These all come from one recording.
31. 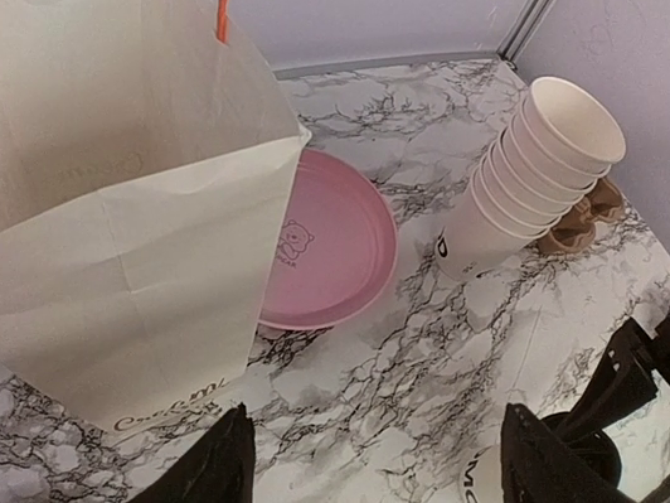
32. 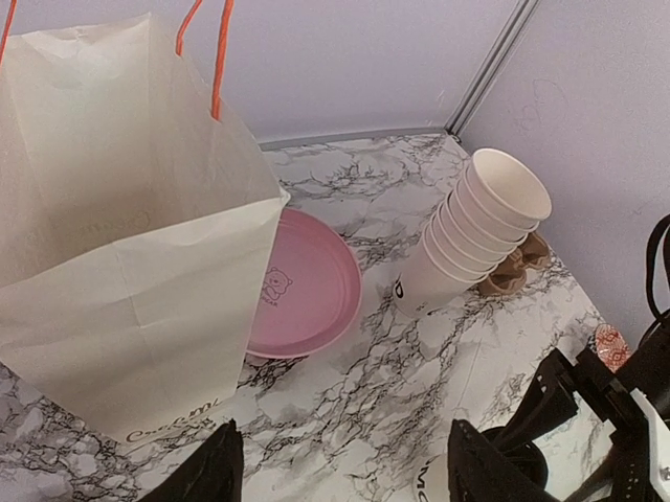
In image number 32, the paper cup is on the right.
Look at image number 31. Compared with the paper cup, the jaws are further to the left in the image.
